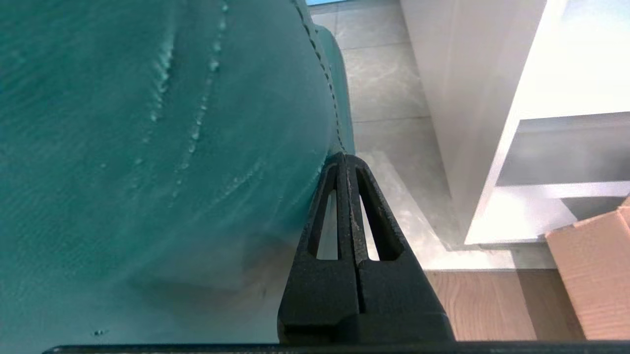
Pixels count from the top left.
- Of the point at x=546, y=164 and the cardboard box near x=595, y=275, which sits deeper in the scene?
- The point at x=546, y=164
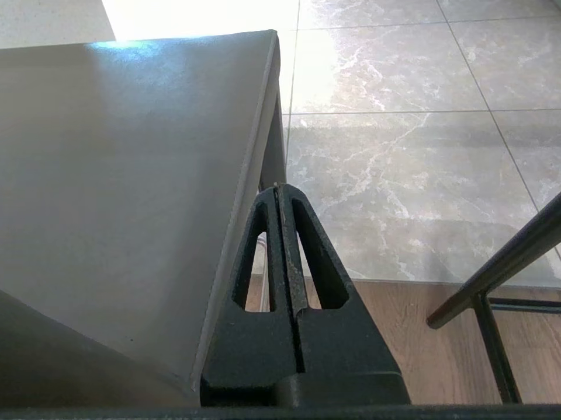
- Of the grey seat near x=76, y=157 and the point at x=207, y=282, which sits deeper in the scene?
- The grey seat near x=76, y=157
